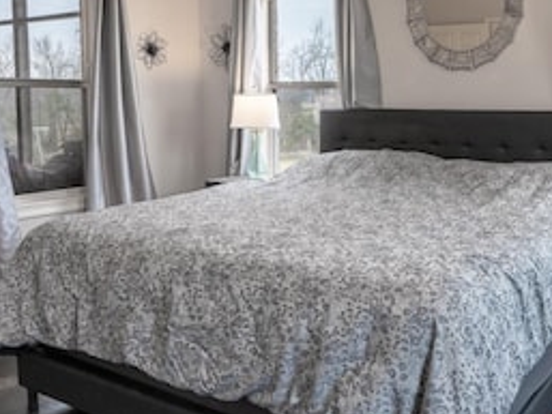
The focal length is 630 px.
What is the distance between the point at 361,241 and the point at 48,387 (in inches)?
53.2

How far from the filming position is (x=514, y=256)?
6.16 feet

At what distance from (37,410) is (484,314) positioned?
199 cm

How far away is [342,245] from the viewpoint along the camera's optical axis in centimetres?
208

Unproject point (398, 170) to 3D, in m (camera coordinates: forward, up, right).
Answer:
(3.32, 0.20, 0.67)

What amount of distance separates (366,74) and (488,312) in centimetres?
257

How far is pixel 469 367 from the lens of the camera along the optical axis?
5.00ft

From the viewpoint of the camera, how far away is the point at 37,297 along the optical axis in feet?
8.54

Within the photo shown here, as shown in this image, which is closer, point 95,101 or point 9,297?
point 9,297

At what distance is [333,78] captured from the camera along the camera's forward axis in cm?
433

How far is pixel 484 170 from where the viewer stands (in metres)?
3.04

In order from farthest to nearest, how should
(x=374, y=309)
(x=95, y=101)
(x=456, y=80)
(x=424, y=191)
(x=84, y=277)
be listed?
1. (x=95, y=101)
2. (x=456, y=80)
3. (x=424, y=191)
4. (x=84, y=277)
5. (x=374, y=309)

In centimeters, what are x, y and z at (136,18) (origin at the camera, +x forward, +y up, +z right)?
(461, 134, -93)

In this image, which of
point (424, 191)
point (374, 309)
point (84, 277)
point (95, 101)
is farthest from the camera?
point (95, 101)

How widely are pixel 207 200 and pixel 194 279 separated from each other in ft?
3.27

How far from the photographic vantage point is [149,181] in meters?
4.60

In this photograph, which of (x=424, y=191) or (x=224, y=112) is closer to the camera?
(x=424, y=191)

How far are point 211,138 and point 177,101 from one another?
1.24ft

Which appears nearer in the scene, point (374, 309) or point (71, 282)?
point (374, 309)

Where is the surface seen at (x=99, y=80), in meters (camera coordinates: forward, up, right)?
(4.34, 0.84, -1.08)

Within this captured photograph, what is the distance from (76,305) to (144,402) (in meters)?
0.42

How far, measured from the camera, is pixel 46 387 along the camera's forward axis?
2697 mm

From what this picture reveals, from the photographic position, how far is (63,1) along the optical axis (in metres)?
4.35
